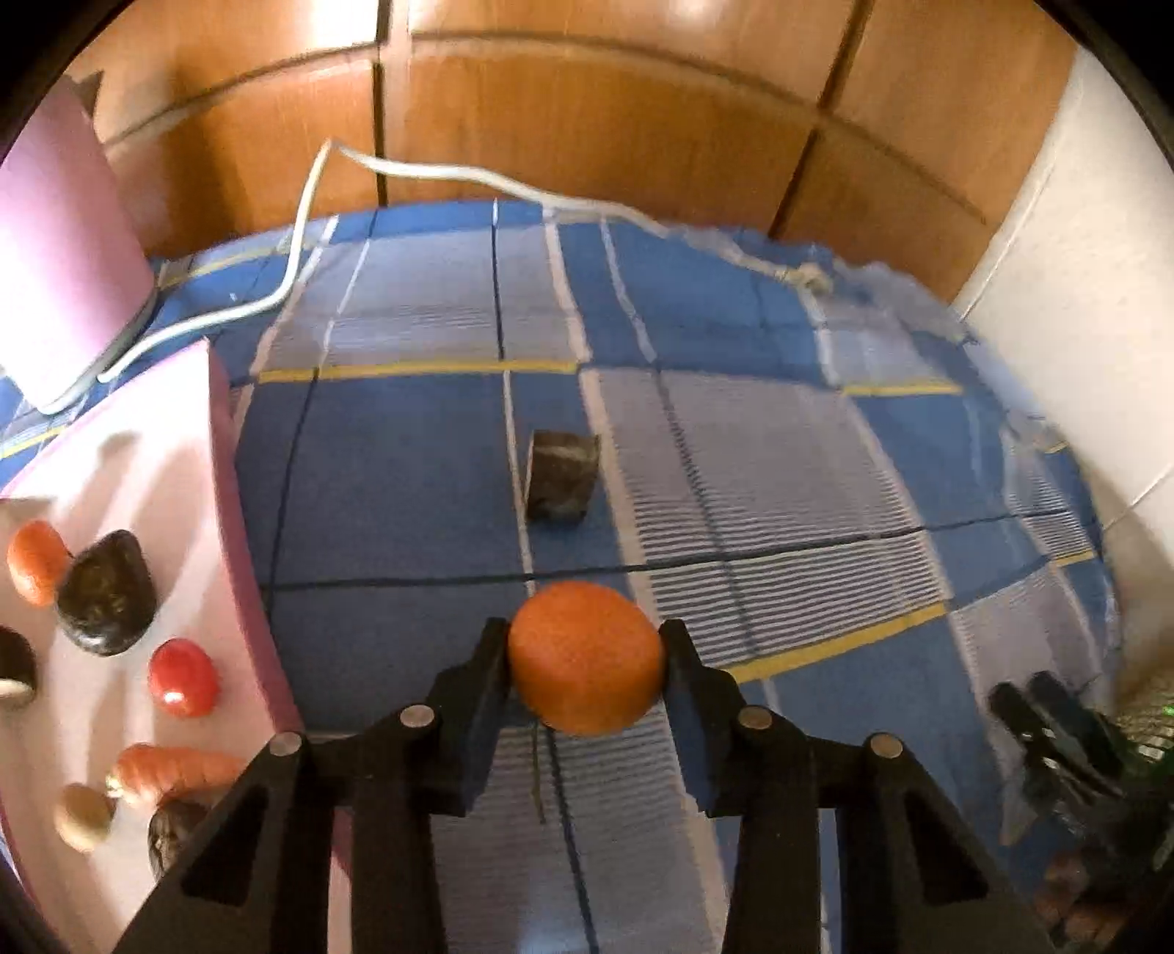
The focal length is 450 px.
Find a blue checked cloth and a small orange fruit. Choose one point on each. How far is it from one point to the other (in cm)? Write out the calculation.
Blue checked cloth: at (862, 518), depth ≈ 19.7 cm
Small orange fruit: at (585, 654), depth ≈ 9.4 cm
Difference across the image ≈ 14.3 cm
Depth difference = 19.7 - 9.4 = 10.3 cm
Straight-line distance = sqrt(difference across the image^2 + depth difference^2) = sqrt(14.3^2 + 10.3^2) = 17.6 cm
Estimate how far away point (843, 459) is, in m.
0.217
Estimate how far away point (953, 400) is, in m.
0.243
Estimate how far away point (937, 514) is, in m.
0.212
